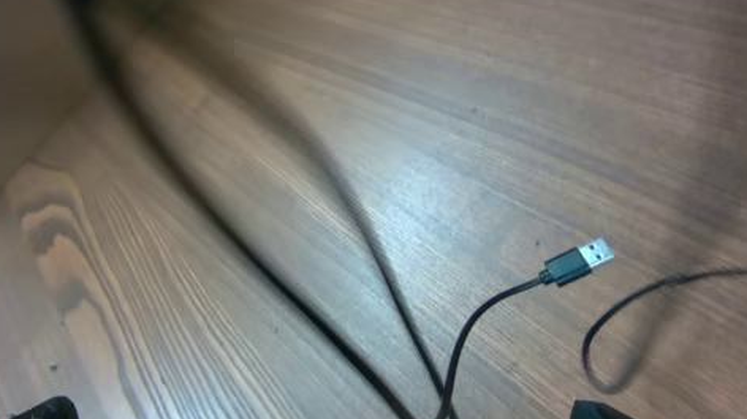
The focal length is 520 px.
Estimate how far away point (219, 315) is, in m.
0.47
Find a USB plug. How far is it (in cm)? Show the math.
Pixel: (568, 264)
Opposite edges: (541, 280), (607, 247)
Apparent size = √((607 - 541)² + (280 - 247)²) = 74 px
True size ≈ 4.8 cm
Distance from the camera = focal length · true size / apparent size = 520 · 4.8 / 74 = 33.7 cm
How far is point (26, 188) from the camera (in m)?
0.74
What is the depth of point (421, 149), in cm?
44.3
